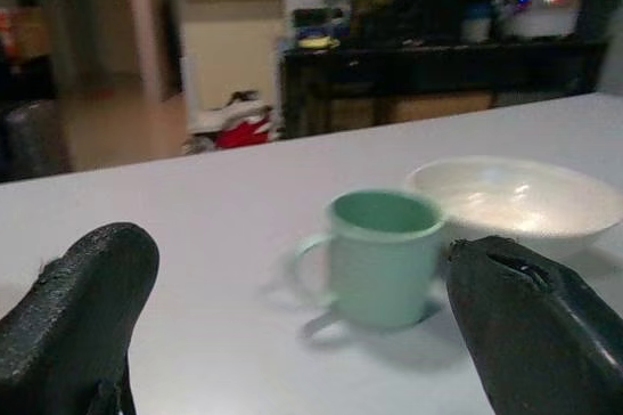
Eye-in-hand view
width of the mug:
9.3 cm.
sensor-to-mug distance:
31.6 cm.
